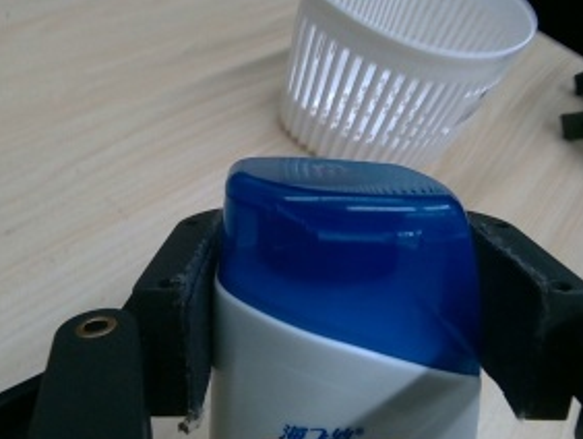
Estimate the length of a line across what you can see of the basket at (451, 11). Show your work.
Real size ≈ 12.1 cm
Opposite edges: (293, 48), (502, 72)
Apparent size = sqrt((502 - 293)^2 + (72 - 48)^2) = 210 px
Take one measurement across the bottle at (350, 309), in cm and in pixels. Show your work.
Real size ≈ 4.8 cm
Opposite edges: (213, 309), (478, 309)
Apparent size = 478 - 213 = 265 px
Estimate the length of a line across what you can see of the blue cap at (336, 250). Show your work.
Real size ≈ 4.7 cm
Opposite edges: (224, 228), (477, 279)
Apparent size = sqrt((477 - 224)^2 + (279 - 228)^2) = 258 px
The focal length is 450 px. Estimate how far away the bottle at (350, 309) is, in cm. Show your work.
Depth = focal length * real size / apparent size = 450 * 4.8 / 265 = 8.2 cm
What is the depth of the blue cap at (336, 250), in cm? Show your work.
Depth = focal length * real size / apparent size = 450 * 4.7 / 258 = 8.2 cm
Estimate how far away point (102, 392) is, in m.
0.05
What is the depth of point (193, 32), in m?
0.36
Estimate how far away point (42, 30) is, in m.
0.32
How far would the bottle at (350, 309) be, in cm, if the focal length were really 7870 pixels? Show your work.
Depth = focal length * real size / apparent size = 7870 * 4.8 / 265 = 142.6 cm
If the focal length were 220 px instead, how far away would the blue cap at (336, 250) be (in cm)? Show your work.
Depth = focal length * real size / apparent size = 220 * 4.7 / 258 = 4.0 cm
